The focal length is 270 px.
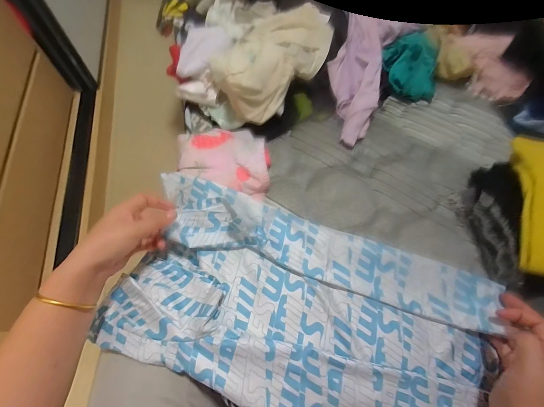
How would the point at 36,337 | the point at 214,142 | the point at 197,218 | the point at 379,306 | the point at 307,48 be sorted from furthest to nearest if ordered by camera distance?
the point at 307,48 > the point at 214,142 > the point at 197,218 > the point at 379,306 > the point at 36,337

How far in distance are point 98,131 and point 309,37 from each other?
87.5cm

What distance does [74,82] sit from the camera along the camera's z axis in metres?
1.088

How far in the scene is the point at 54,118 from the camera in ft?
3.089

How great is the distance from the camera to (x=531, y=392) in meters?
0.296

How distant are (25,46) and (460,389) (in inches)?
52.38

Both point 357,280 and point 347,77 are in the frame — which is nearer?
point 357,280

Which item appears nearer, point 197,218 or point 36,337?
point 36,337

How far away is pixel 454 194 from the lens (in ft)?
1.617

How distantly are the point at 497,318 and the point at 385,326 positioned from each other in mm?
150

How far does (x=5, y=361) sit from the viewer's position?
11.32 inches

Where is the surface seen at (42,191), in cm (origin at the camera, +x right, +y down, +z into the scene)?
(-70.6, -3.8, 84.4)

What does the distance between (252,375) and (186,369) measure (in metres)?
0.087

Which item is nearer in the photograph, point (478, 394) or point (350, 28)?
point (478, 394)

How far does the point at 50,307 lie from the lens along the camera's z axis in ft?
1.037

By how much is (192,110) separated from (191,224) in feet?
0.842

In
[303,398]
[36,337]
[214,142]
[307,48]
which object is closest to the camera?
[36,337]

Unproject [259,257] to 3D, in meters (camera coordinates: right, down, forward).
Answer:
(-0.020, 0.085, 0.436)

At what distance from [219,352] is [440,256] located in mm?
370

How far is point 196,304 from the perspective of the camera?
40.0 centimetres

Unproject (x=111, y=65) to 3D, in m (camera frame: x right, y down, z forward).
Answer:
(-0.725, -0.626, 1.239)

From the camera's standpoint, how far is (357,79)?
54.1 centimetres

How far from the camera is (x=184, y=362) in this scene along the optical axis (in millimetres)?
365
